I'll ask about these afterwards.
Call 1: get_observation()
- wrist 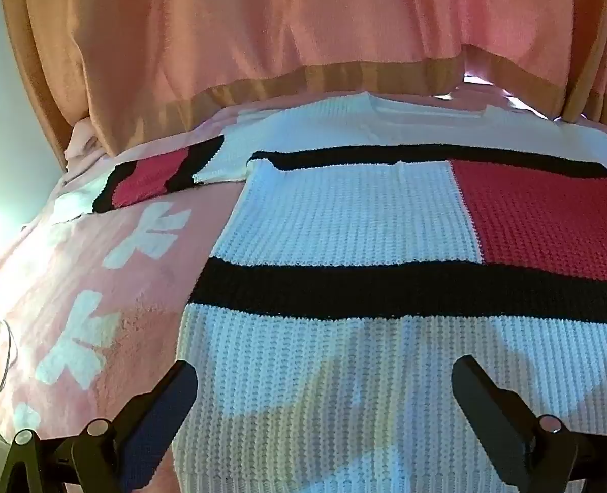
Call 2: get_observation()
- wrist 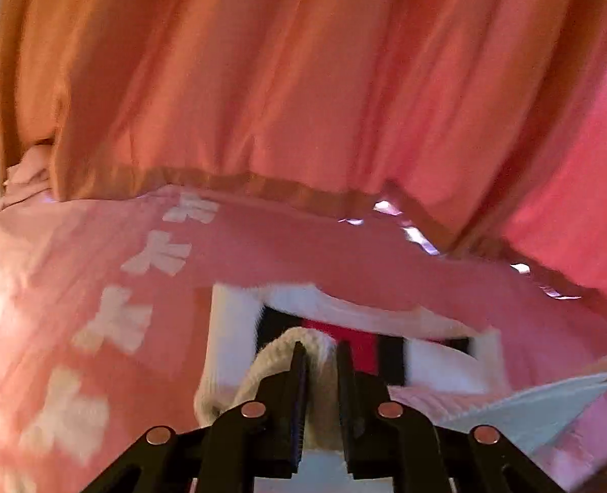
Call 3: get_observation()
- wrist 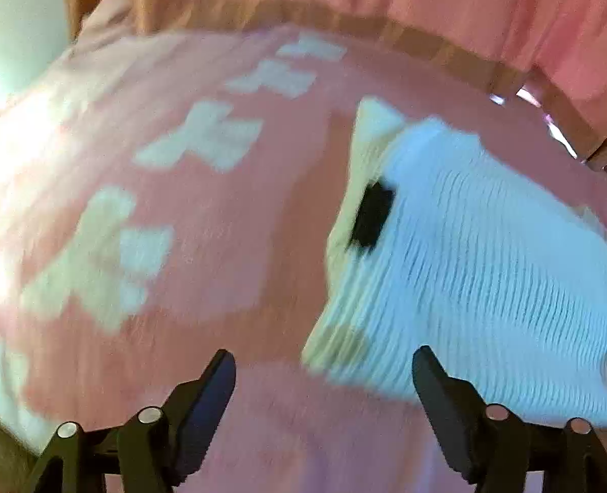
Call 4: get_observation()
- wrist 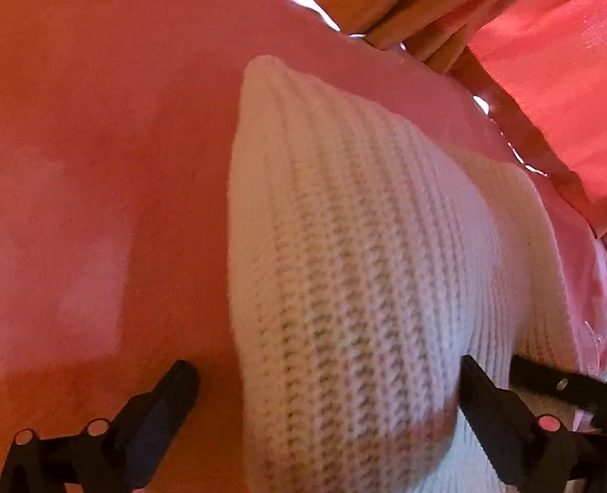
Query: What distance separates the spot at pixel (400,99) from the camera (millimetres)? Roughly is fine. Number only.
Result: 294
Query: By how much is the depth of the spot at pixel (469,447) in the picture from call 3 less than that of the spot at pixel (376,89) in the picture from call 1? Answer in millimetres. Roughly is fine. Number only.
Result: 430
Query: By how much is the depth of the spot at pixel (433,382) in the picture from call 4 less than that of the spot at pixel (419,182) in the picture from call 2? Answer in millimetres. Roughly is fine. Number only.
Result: 534
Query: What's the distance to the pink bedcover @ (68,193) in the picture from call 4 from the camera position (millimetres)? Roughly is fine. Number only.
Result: 102
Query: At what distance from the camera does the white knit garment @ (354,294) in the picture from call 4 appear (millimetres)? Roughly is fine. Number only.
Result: 94
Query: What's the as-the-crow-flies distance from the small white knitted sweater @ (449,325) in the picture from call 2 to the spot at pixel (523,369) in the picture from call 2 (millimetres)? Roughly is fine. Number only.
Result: 197
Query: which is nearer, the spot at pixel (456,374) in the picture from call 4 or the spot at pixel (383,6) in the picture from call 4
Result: spot at pixel (456,374) in the picture from call 4
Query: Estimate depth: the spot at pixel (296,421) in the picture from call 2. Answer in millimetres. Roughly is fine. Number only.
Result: 76
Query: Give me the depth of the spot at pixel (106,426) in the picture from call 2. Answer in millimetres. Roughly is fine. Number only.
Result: 233
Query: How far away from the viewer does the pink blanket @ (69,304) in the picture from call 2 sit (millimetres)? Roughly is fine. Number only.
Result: 327
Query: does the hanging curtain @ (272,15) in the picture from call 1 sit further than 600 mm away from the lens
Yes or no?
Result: No
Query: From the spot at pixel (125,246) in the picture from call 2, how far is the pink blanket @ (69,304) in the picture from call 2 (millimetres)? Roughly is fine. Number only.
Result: 143
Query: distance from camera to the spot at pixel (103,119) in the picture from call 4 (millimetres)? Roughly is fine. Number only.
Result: 124
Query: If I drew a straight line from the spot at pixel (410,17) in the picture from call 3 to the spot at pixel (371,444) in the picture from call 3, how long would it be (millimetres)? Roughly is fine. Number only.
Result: 534
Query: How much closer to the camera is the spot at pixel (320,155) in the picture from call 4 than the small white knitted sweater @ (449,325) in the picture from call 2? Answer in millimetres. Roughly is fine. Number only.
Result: 361
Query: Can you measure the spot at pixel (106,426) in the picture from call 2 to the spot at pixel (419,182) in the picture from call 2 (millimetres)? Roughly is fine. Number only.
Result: 676
